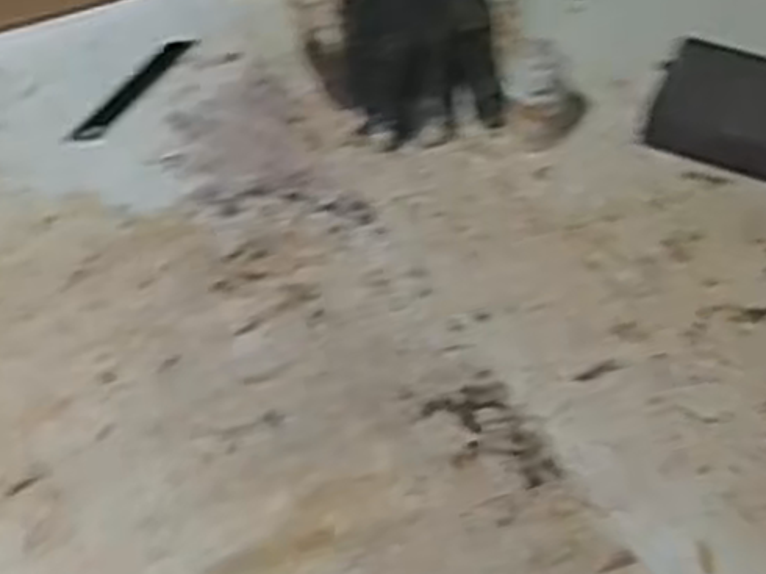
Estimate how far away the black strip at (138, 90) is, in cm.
72.8
